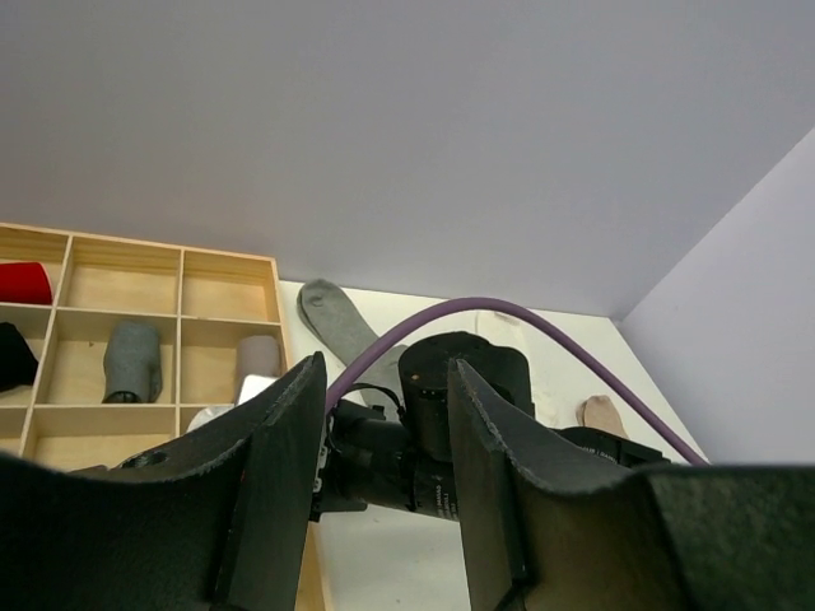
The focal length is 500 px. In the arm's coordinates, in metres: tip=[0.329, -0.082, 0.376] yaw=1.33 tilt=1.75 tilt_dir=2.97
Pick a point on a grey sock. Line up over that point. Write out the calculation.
Grey sock: at (134, 344)
Spot straight below the gripper: below the picture
Offset right in the picture ≈ -0.148 m
Offset up in the picture ≈ 0.239 m
Picture right, in the arm's axes = (cos(yaw), sin(yaw)) = (cos(1.33), sin(1.33)) = (0.238, 0.971)
Picture up, in the arm's axes = (-sin(yaw), cos(yaw)) = (-0.971, 0.238)
Move = offset right × picture right + offset up × picture up = -0.148 × (0.238, 0.971) + 0.239 × (-0.971, 0.238) = (-0.267, -0.087) m
New position = tip + move = (0.329, -0.082) + (-0.267, -0.087) = (0.062, -0.169) m
Length of the move = √((-0.267)² + (-0.087)²) = 0.281 m
Lined up before moving (within 0.02 m)? 0.281 ≥ 0.02, so no
